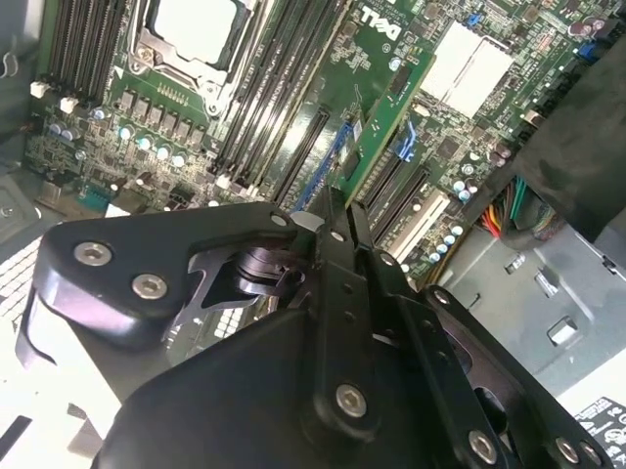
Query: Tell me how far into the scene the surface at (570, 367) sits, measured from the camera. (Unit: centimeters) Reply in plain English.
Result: From where the picture was taken, the surface at (570, 367) is about 17.4 centimeters away.
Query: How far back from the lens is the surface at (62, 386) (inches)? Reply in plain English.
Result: The camera sees the surface at (62, 386) at a depth of 3.1 inches.
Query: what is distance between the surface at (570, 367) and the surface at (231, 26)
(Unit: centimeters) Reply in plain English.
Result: Measured point to point, the surface at (570, 367) and the surface at (231, 26) are 25.8 centimeters apart.
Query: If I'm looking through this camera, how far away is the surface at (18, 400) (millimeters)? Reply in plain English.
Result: Measured from the camera, the surface at (18, 400) is 474 millimeters away.
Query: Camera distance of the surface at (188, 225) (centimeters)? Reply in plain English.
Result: The surface at (188, 225) has a depth from the camera of 9.5 centimeters.
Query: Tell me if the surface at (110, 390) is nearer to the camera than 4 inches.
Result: Yes
